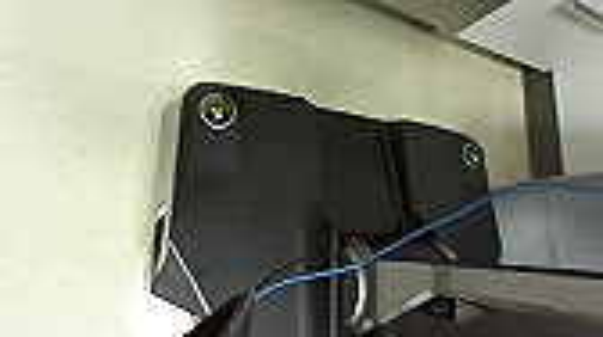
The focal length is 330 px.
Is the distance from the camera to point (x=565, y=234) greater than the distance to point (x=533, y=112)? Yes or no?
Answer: No.
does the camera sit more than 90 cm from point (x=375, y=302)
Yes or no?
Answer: No.
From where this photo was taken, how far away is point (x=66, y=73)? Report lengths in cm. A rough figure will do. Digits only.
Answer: 68
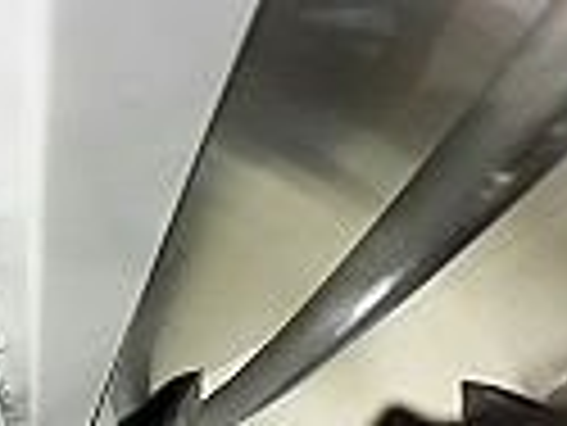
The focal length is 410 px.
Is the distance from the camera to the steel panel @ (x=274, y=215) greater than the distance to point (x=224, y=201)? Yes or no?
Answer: Yes.
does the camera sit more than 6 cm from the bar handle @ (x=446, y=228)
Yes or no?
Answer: Yes.
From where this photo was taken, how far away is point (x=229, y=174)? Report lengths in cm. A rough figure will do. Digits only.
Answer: 14
